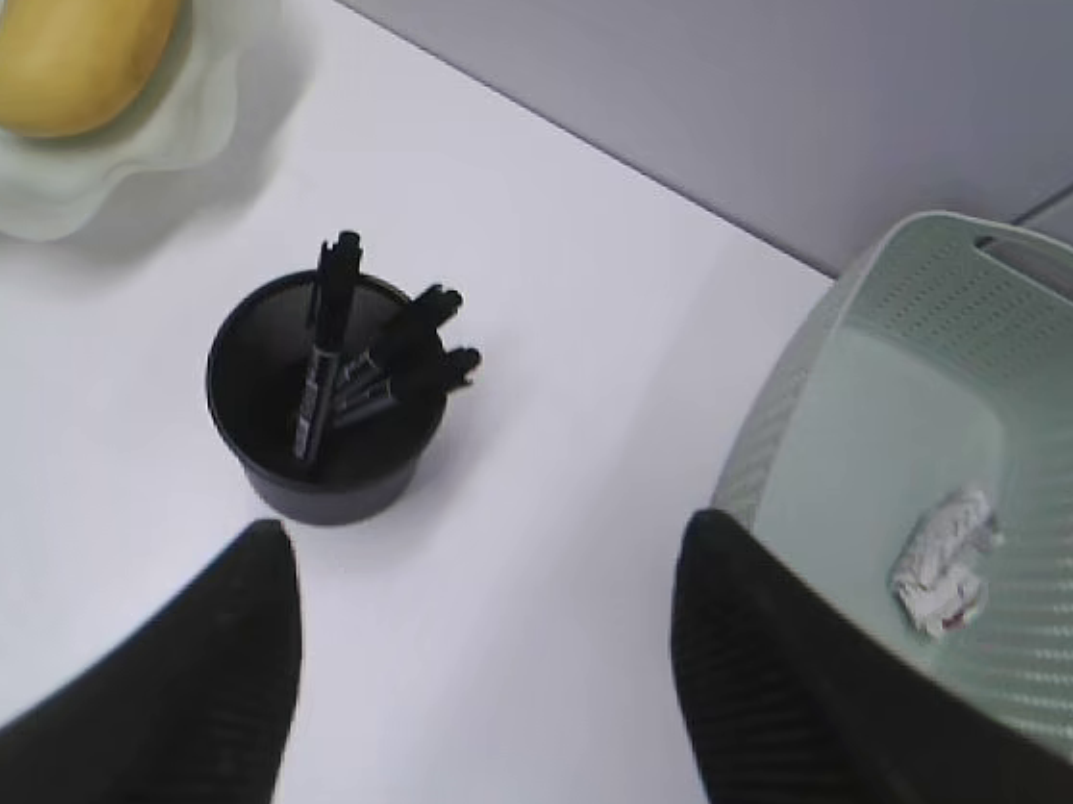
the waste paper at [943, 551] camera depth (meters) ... 0.432
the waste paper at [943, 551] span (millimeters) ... 70
